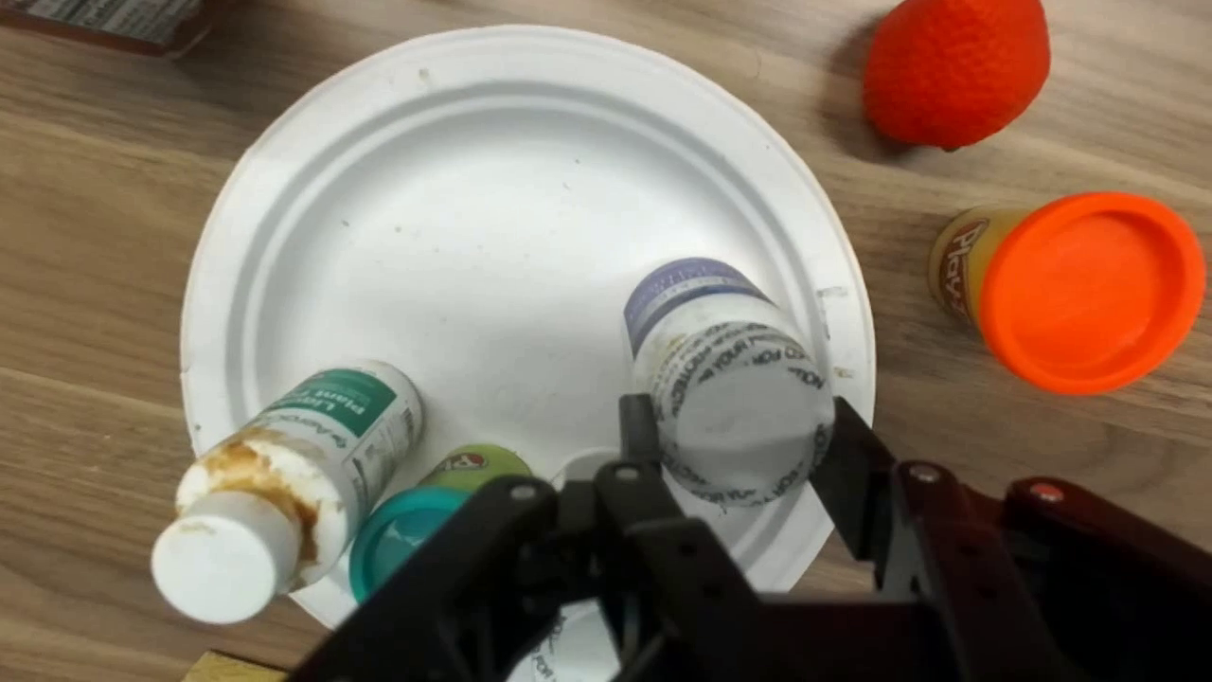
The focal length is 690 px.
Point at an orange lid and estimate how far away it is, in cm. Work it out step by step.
Position in the image: (1089, 293)
Endpoints: (1020, 220), (1162, 362)
Apparent size = √((1162 − 1020)² + (362 − 220)²) = 201 px
Actual size ≈ 5.3 cm
Distance from the camera = focal length × actual size ÷ apparent size = 690 × 5.3 ÷ 201 = 18.2 cm
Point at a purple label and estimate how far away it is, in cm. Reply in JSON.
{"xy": [682, 287], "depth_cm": 18.5}
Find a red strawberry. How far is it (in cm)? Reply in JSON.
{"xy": [957, 72], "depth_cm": 17.2}
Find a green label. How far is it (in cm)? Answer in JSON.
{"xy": [339, 400], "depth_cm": 20.1}
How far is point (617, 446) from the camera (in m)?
0.245
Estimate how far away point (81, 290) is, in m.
0.233
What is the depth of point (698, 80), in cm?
19.3
